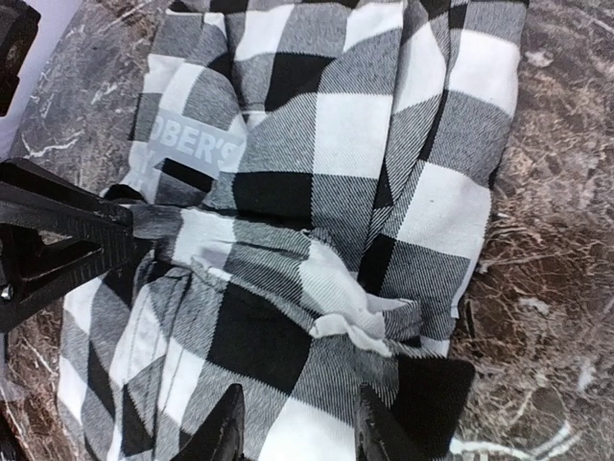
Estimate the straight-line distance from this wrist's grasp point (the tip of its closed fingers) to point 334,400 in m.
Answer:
0.026

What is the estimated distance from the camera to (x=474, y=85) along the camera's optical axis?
0.117 meters

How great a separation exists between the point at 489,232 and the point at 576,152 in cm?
6.5

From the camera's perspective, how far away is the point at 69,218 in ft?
0.369

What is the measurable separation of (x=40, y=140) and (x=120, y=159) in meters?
0.220

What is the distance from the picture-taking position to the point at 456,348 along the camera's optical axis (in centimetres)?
12.9

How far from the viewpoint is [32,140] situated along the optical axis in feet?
1.124

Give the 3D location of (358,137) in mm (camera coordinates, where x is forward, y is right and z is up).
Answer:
(133, 25, 39)

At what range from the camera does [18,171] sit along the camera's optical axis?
0.392ft

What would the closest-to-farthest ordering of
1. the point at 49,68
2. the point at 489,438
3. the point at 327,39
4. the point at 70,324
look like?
the point at 489,438, the point at 327,39, the point at 70,324, the point at 49,68

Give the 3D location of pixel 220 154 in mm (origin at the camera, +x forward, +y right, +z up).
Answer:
(174, -43, 42)

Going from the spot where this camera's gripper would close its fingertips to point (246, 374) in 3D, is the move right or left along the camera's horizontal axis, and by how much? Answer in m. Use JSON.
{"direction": "left", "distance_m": 0.022}

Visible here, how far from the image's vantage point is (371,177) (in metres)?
0.131

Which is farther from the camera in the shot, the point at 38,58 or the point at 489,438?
the point at 38,58

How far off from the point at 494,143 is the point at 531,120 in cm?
4.0

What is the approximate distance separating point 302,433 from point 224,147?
14.5 centimetres

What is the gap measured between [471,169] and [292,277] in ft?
0.278

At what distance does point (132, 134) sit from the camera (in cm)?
20.7

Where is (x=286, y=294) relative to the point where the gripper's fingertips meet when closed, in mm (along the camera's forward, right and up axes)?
(36, -5, 27)

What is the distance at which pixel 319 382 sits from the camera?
0.117 meters

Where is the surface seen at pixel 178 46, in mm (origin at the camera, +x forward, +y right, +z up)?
(202, -87, 133)

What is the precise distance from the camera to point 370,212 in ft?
0.433

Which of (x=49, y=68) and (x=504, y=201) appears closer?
(x=504, y=201)

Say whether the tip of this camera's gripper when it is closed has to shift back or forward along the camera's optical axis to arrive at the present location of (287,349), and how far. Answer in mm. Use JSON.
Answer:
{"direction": "forward", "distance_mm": 29}

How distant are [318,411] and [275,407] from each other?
0.018 m

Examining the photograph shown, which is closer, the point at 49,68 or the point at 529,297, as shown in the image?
the point at 529,297

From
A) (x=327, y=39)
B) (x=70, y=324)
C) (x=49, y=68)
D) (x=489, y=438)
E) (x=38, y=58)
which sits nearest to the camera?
(x=489, y=438)
